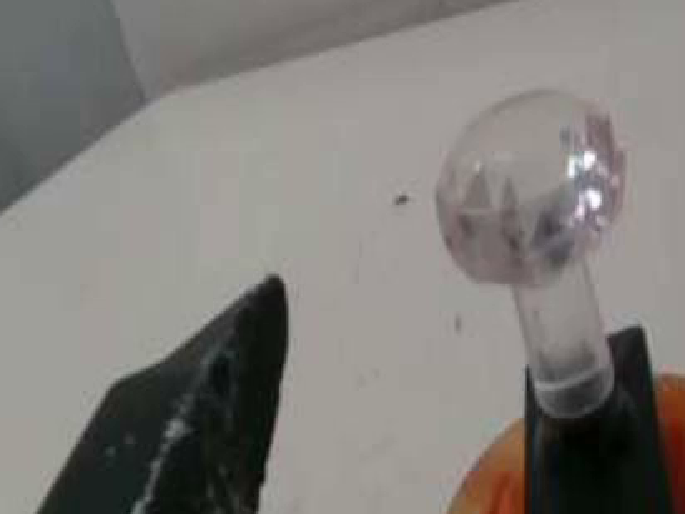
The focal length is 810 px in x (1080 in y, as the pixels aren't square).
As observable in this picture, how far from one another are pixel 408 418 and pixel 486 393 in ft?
0.071

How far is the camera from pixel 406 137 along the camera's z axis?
380 mm

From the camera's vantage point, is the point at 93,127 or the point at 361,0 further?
the point at 93,127

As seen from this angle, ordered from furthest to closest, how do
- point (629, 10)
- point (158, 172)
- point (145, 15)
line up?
point (145, 15) > point (158, 172) > point (629, 10)

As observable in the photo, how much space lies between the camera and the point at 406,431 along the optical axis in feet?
0.711

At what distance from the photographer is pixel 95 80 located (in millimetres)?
750

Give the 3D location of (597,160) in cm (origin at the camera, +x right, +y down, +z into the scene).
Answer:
(4.3, -1.2, 13.1)

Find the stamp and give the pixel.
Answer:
[572,398]

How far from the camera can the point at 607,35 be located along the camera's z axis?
37.4 cm

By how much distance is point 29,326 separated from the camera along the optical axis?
39.3cm

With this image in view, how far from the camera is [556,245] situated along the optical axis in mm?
132

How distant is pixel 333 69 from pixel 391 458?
339mm

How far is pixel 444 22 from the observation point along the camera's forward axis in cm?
50.6

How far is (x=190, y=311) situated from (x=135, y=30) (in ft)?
1.353

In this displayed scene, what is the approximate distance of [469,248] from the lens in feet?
0.450

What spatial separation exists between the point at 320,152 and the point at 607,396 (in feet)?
0.911

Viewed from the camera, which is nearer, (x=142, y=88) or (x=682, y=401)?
(x=682, y=401)

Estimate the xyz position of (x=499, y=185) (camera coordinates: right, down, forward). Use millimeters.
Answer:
(26, -9, 133)
